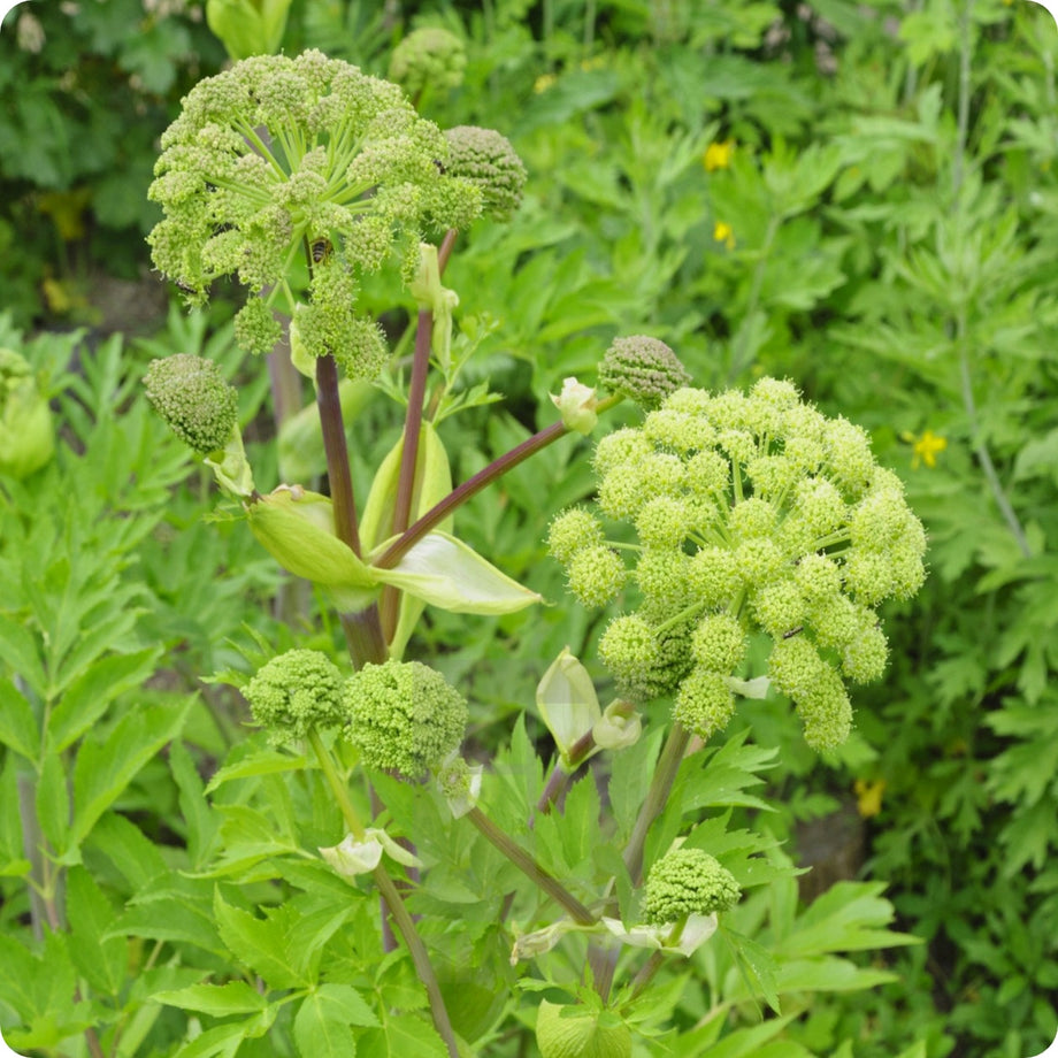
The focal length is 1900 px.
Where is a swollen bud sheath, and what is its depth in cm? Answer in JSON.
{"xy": [311, 544], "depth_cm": 80.9}
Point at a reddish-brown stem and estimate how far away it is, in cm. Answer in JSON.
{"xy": [337, 452], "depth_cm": 80.8}
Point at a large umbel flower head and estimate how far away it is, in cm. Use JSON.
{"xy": [743, 554], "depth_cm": 76.9}
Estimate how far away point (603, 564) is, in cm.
79.8
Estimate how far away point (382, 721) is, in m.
0.761
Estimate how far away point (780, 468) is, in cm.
79.0
